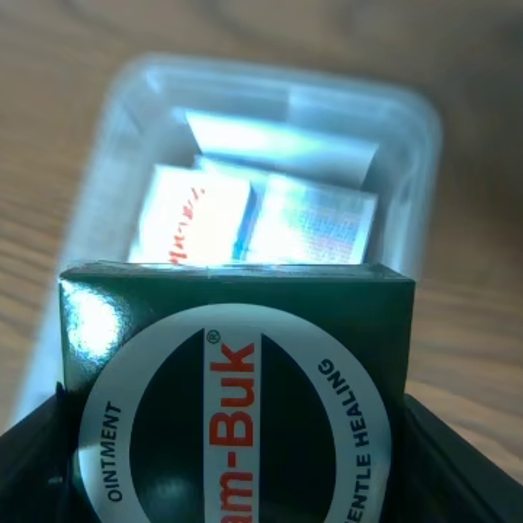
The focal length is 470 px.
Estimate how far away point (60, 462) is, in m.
0.082
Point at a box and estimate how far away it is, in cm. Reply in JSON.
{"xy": [234, 363], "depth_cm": 7.8}
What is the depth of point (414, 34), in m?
0.288
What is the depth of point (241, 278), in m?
0.077
